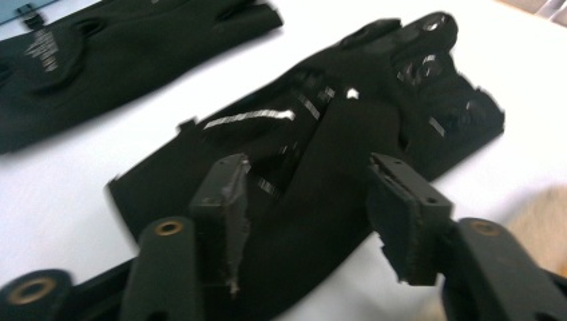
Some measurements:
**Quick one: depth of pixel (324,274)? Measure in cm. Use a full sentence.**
The camera sees pixel (324,274) at a depth of 10.9 centimeters.

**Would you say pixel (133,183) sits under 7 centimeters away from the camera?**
no

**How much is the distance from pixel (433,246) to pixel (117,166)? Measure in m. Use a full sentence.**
In the real scene, pixel (433,246) and pixel (117,166) are separated by 0.147 meters, point to point.

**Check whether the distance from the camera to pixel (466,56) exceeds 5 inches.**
yes

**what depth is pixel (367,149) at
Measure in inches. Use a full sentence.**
The depth of pixel (367,149) is 5.4 inches.

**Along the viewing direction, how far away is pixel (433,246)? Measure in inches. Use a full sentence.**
The camera sees pixel (433,246) at a depth of 2.7 inches.

